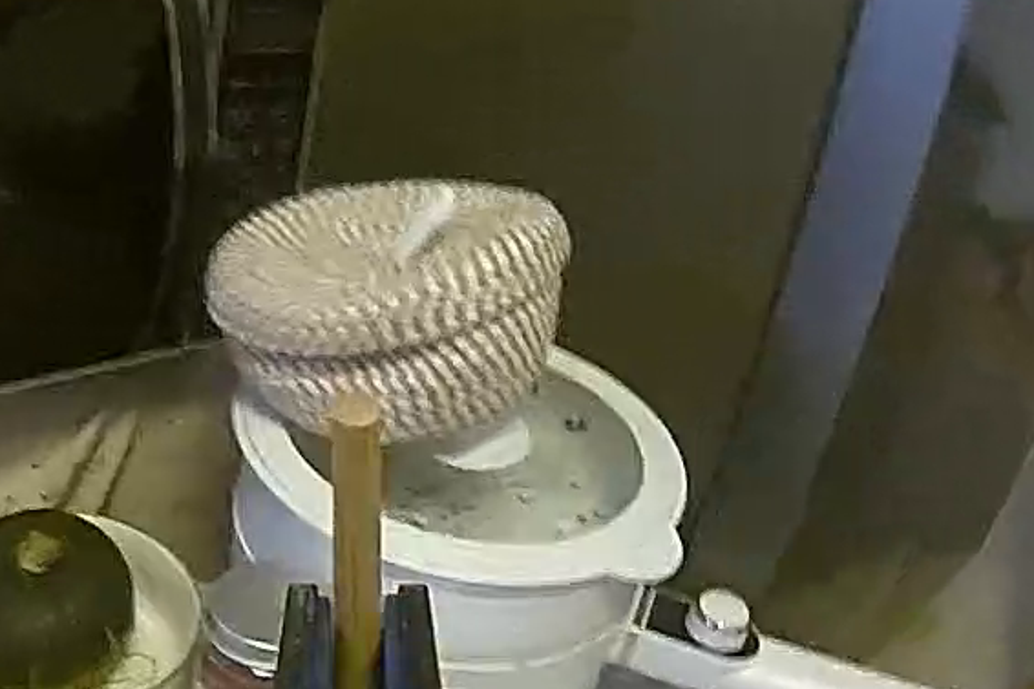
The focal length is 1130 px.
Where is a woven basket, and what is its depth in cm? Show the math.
Pixel: (400, 293)
Endpoints: (211, 311), (558, 311)
Apparent size = 558 - 211 = 347 px
Physical size: about 16.3 cm
Distance from the camera = focal length * physical size / apparent size = 1130 * 16.3 / 347 = 53.1 cm
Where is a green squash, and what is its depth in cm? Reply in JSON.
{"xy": [35, 589], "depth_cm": 53.4}
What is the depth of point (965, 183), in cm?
64.9
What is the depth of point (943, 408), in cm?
85.3
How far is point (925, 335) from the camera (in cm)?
71.6
